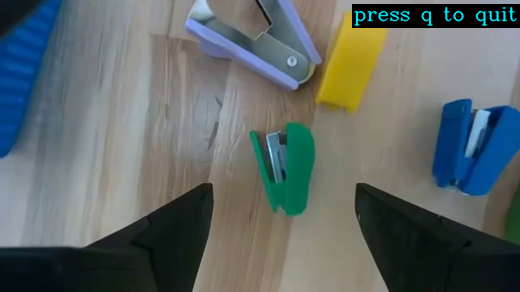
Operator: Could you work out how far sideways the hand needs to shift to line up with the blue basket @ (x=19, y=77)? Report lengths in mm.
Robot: 116 millimetres left.
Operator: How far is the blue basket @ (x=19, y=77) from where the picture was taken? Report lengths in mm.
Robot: 114 millimetres.
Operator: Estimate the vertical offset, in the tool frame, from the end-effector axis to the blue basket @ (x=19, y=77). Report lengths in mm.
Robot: 46 millimetres up.
